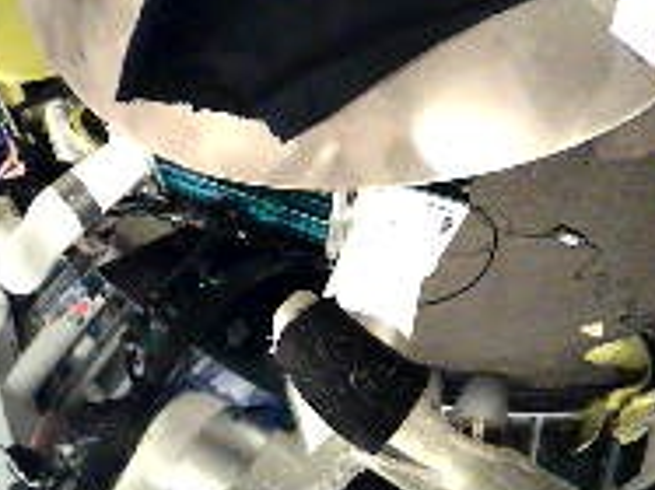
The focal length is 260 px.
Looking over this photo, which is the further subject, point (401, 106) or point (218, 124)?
point (218, 124)

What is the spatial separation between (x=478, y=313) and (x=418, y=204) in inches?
65.94

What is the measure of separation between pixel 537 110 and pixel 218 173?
0.273 m

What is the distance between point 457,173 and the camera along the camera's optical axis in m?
0.165

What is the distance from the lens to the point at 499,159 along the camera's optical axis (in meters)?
0.147

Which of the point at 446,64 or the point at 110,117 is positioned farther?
the point at 110,117

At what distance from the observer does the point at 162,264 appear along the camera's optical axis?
0.405 m

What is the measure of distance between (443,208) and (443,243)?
0.050 metres

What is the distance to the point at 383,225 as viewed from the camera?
11.14 inches

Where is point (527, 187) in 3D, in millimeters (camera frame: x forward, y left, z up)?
(872, -779, 183)

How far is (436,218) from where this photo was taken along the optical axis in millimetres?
263

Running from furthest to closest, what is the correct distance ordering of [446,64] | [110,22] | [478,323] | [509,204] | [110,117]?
[478,323], [509,204], [110,117], [110,22], [446,64]

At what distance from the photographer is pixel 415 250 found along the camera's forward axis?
27.4 centimetres

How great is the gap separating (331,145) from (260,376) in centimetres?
26.2

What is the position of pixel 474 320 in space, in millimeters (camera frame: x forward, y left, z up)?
(1668, -979, -535)

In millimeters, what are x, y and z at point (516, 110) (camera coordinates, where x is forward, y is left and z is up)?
(120, -112, 71)

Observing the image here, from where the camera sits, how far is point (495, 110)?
0.410ft

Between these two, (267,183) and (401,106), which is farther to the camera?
(267,183)

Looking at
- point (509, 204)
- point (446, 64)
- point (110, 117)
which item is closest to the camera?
point (446, 64)

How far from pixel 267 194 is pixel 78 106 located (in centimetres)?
153.7

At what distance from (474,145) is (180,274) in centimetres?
35.3

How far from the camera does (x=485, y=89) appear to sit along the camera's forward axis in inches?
4.67

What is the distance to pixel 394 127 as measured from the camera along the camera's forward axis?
0.157 meters
